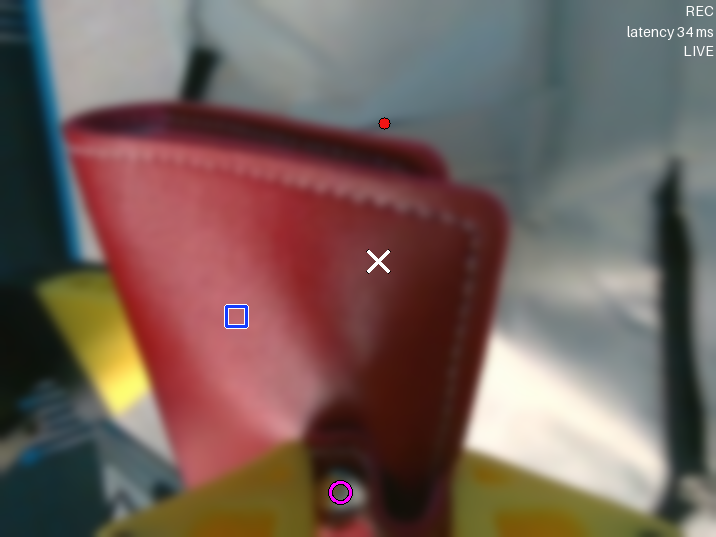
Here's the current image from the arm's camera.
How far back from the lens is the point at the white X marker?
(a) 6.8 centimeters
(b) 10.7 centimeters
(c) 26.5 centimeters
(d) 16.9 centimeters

a

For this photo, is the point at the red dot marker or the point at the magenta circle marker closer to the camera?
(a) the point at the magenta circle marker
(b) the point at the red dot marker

a

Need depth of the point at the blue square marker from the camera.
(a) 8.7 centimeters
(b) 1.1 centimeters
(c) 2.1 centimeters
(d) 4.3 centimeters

a

